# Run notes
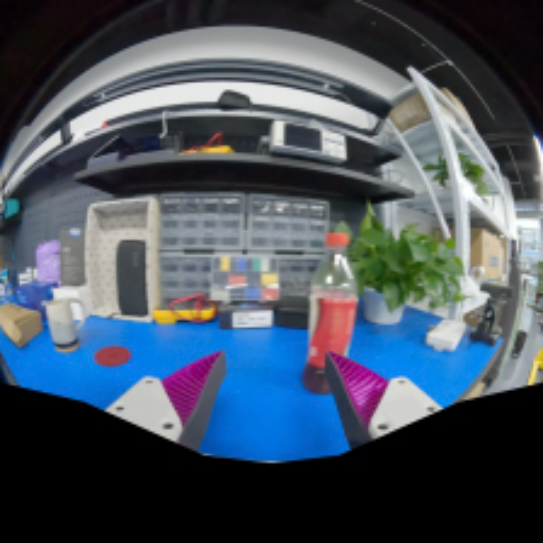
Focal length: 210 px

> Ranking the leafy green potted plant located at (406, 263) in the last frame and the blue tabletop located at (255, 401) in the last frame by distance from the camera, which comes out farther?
leafy green potted plant
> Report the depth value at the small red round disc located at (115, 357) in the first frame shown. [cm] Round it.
29
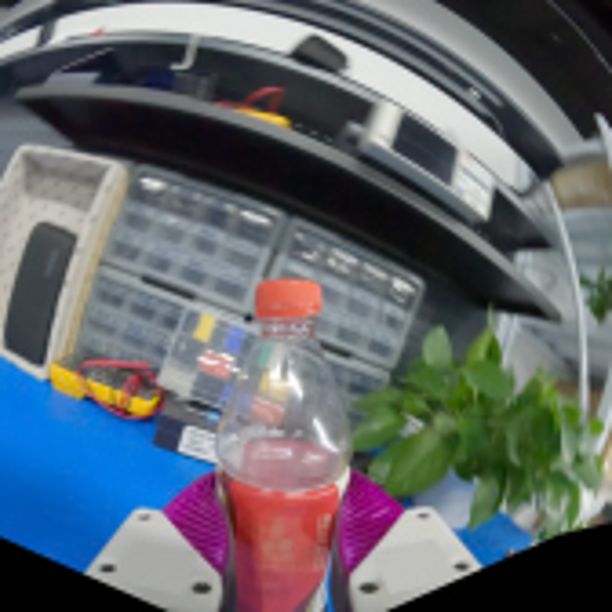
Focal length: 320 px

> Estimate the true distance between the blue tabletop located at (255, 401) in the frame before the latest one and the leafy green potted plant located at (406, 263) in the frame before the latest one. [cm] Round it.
41
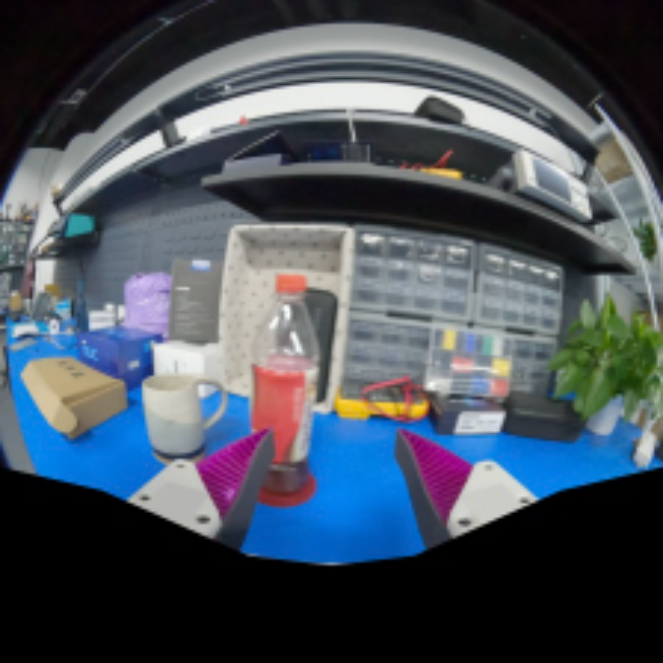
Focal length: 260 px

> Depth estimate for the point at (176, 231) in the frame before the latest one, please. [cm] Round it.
48
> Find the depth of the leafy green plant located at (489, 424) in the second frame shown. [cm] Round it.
33
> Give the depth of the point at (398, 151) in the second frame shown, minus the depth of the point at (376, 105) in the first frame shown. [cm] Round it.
-27
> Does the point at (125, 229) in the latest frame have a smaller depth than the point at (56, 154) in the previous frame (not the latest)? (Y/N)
N
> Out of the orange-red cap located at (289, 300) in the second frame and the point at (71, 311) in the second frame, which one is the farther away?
point at (71, 311) in the second frame
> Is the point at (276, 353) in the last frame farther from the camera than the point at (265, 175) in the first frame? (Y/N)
N
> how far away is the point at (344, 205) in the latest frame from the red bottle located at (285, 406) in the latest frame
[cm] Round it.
54
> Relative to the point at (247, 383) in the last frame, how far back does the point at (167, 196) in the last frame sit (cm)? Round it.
23
